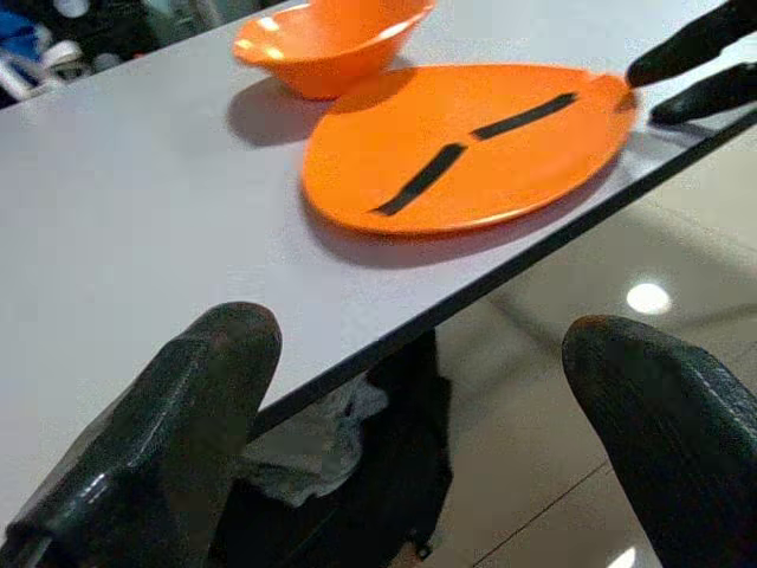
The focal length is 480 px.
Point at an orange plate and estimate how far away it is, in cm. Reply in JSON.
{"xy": [424, 150], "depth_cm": 33.4}
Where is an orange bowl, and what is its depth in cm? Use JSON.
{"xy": [303, 44], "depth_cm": 46.1}
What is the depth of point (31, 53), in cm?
74.6
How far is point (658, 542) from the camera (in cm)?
7.2
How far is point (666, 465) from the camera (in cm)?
7.0
